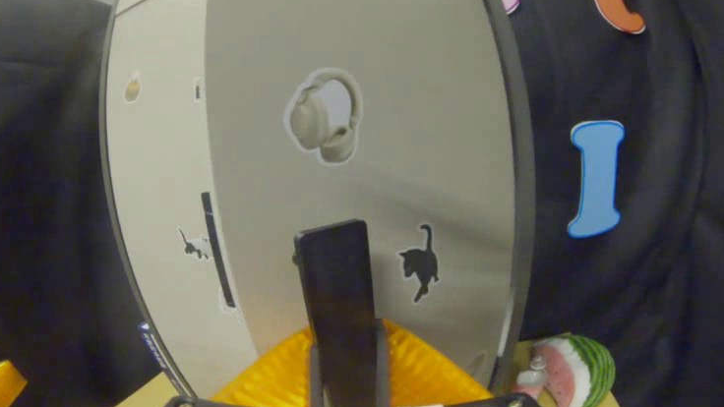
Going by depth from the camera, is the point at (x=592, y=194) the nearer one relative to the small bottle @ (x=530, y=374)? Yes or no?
No.

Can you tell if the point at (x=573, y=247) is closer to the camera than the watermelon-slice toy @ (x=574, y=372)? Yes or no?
No.

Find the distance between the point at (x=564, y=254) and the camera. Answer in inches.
24.1 in.

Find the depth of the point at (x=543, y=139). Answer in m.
0.563 m.

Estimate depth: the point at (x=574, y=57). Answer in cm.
50.0 cm.

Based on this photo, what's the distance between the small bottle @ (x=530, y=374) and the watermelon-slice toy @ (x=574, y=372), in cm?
11.9 cm.

